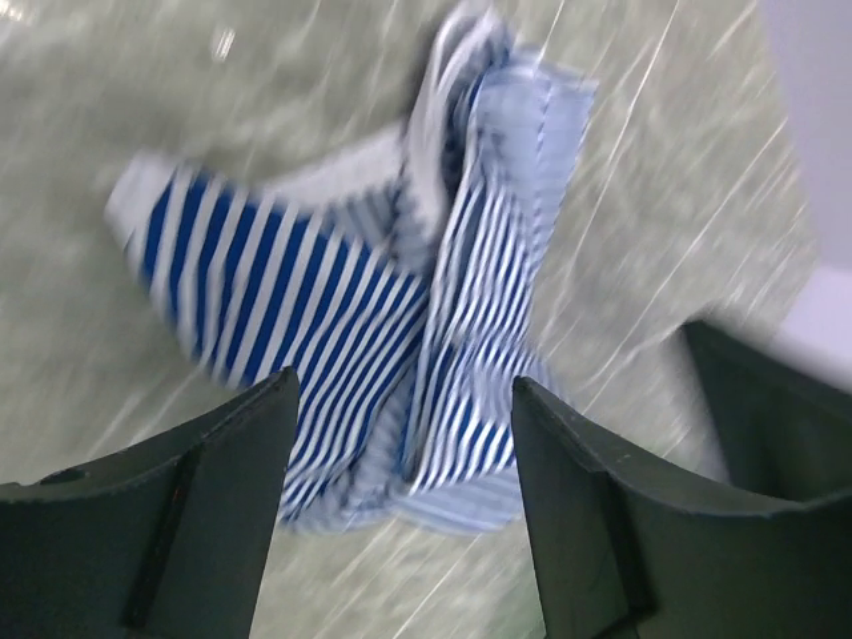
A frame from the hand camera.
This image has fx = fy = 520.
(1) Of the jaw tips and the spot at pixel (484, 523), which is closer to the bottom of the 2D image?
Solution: the spot at pixel (484, 523)
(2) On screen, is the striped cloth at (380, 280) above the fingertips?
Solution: yes
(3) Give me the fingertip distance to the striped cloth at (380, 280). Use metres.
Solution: 0.088 meters
